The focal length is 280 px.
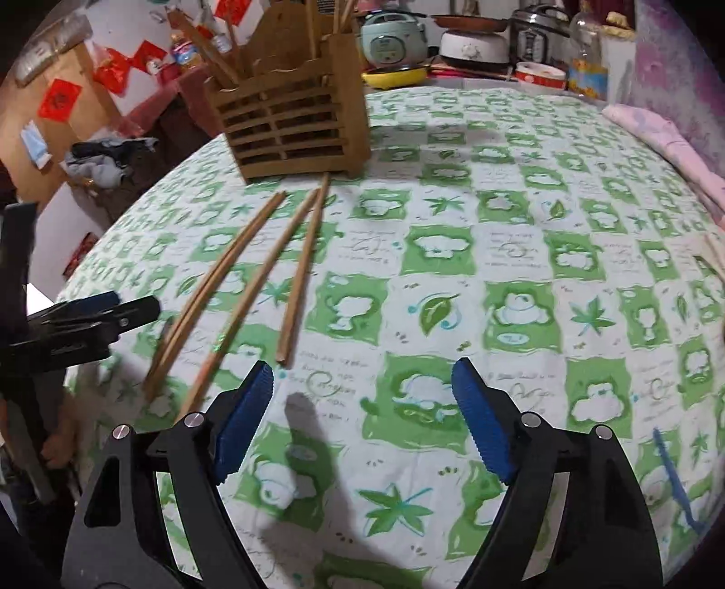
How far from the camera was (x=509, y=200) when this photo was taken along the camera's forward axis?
185mm

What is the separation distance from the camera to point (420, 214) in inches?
7.57

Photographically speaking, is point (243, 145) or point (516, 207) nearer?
point (516, 207)

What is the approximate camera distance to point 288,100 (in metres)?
0.200

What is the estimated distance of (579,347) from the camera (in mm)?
108

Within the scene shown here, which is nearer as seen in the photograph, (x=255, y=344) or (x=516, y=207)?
(x=255, y=344)

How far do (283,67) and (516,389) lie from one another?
1.032 ft

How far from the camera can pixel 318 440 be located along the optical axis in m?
0.109

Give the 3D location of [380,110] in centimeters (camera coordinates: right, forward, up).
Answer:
(2.8, 38.3, 28.8)

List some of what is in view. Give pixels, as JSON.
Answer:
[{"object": "blue strip", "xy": [678, 485]}]

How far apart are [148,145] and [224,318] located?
1.879m

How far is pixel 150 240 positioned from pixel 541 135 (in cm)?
50.0

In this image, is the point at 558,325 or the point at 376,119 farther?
the point at 376,119

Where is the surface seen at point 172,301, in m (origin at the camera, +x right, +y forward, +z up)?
(-0.152, 0.185, -0.009)

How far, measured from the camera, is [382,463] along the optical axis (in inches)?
3.89

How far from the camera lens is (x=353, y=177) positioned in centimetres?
24.7

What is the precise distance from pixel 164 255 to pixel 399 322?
244mm

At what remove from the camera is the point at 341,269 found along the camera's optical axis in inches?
6.80
